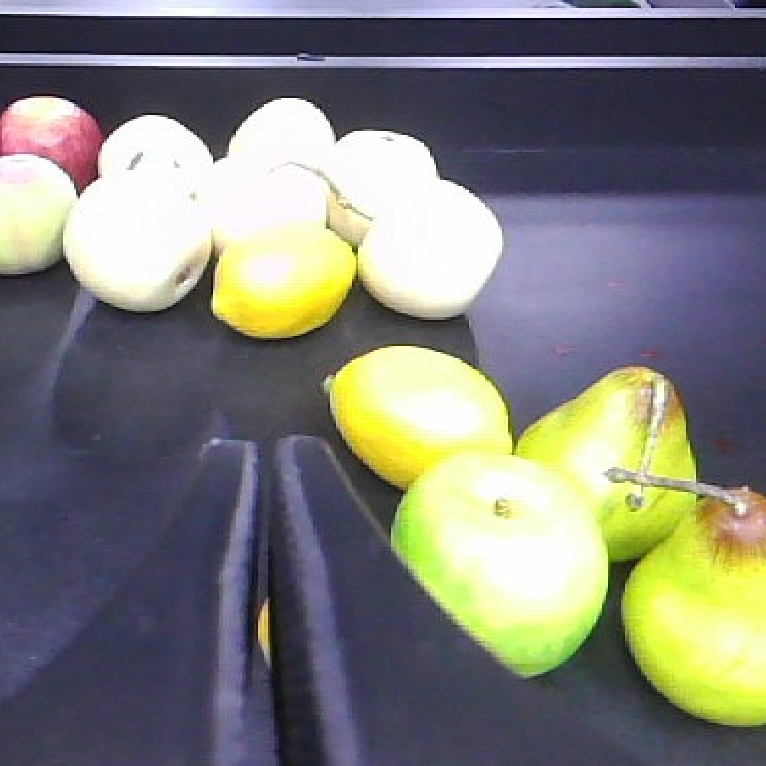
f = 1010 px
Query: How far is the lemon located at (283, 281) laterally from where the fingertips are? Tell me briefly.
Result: Best guess: 1.7 cm to the right.
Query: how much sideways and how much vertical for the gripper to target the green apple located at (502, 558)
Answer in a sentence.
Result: Slide 8.8 cm to the right and 15.6 cm down.
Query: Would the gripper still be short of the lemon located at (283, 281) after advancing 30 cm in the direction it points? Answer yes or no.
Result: Yes.
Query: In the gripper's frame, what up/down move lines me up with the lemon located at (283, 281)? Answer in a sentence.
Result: The up/down offset of the lemon located at (283, 281) from the tool axis, in the gripper frame, is 13.8 cm down.
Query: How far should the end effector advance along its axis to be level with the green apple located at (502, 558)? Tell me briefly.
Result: Approx. 19.7 cm.
